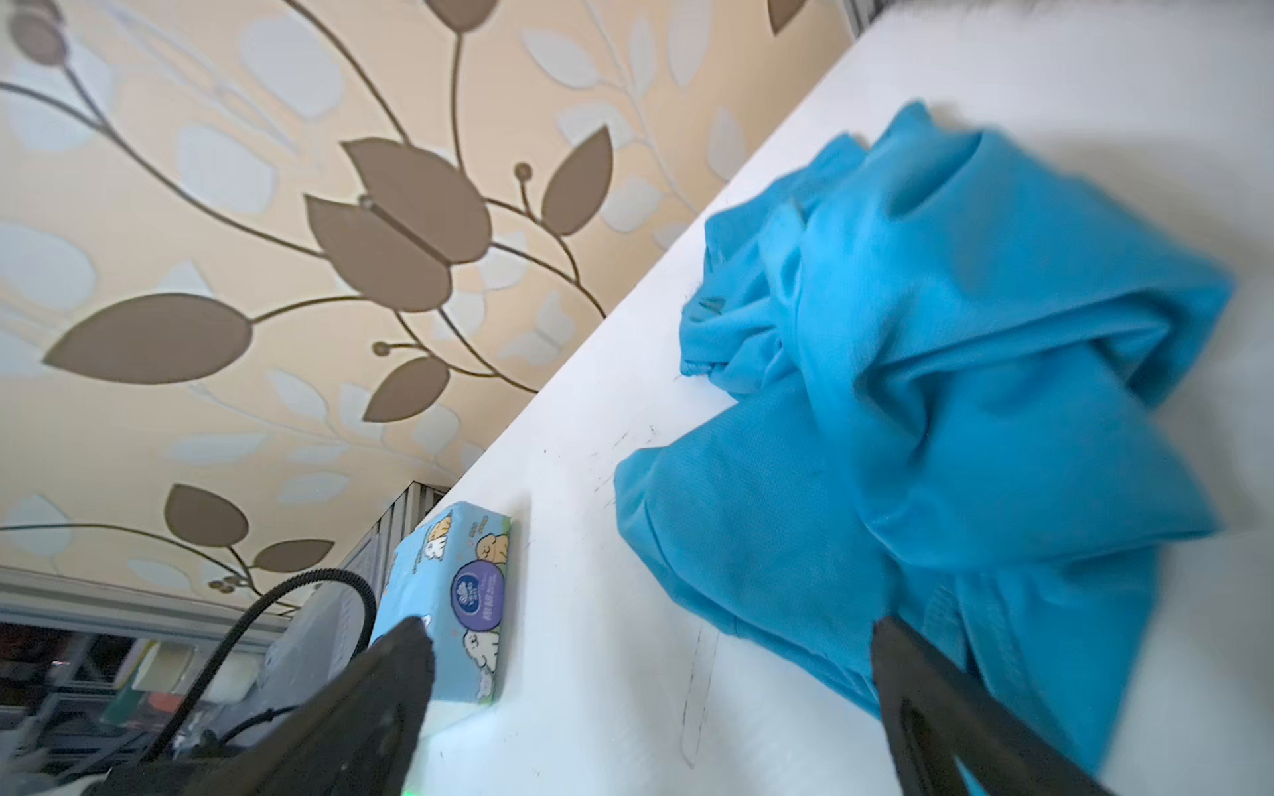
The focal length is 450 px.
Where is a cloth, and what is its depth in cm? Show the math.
Location: (944, 322)
Opposite edges: (814, 674), (1059, 176)
Span in pixels = √((1059 - 814)² + (674 - 176)²) = 555 px
Physical span ≈ 21.8 cm
Depth = focal length · physical span / span in pixels = 450 · 21.8 / 555 = 17.7 cm
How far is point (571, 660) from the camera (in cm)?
29.4
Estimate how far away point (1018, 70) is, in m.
0.277
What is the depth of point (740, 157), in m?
0.516
